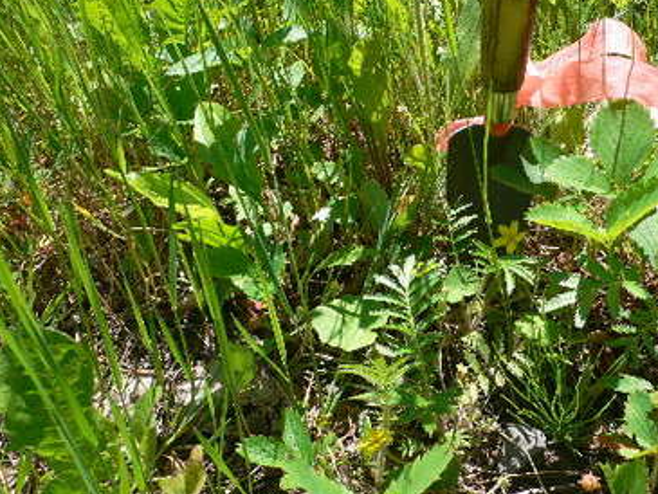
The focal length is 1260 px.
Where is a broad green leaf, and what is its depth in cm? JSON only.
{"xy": [29, 397], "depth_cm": 46.3}
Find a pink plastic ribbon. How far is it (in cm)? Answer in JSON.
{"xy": [592, 78], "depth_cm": 57.3}
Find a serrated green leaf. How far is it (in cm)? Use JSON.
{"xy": [404, 491], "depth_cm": 44.8}
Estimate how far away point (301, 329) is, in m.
0.561
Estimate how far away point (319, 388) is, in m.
0.554
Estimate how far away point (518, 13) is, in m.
0.496
